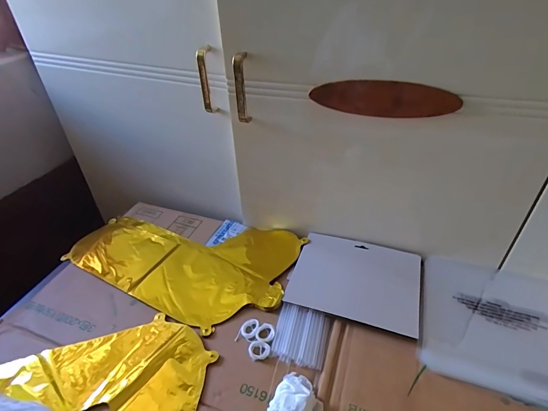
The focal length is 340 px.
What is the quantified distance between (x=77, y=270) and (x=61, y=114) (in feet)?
1.451

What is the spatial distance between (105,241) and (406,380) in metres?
0.574

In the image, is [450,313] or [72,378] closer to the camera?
[72,378]

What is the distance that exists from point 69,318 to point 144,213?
0.267 meters

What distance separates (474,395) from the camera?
0.424 m

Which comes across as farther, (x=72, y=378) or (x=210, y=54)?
(x=210, y=54)

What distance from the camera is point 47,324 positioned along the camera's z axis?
518 mm

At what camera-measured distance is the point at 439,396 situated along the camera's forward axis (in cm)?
42.1

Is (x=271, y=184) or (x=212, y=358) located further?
(x=271, y=184)

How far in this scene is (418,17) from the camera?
88.2 cm

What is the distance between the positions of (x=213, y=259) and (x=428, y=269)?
0.367 metres

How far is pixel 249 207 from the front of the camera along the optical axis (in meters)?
0.664

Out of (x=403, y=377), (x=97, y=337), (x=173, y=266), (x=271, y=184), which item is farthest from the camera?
(x=271, y=184)

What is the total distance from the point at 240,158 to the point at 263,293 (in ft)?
0.789

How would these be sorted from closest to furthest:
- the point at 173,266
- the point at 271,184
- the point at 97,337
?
the point at 97,337
the point at 173,266
the point at 271,184

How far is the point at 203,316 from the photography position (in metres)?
0.510

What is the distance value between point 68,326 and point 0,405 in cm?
13.1

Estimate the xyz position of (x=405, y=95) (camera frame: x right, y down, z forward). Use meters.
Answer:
(0.172, -0.144, 0.446)

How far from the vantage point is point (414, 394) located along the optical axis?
0.424m

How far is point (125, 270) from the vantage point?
597mm

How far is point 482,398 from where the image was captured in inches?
16.58

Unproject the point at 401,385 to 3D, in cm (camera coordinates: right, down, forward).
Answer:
(16.0, 22.7, 43.2)

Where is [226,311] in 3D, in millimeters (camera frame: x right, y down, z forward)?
(-72, 160, 519)
